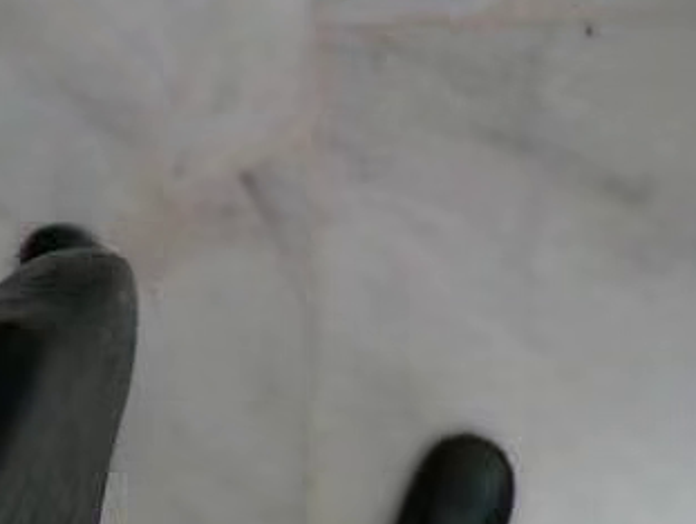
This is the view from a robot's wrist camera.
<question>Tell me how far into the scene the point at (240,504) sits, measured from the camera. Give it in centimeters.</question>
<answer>64.8</answer>
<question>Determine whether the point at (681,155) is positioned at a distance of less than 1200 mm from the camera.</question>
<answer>Yes.</answer>
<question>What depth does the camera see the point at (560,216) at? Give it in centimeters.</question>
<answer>62.4</answer>
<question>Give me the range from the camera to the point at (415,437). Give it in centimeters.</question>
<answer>63.5</answer>
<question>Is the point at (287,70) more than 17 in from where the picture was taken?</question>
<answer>Yes.</answer>
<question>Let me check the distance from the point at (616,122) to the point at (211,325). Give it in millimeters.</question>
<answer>316</answer>
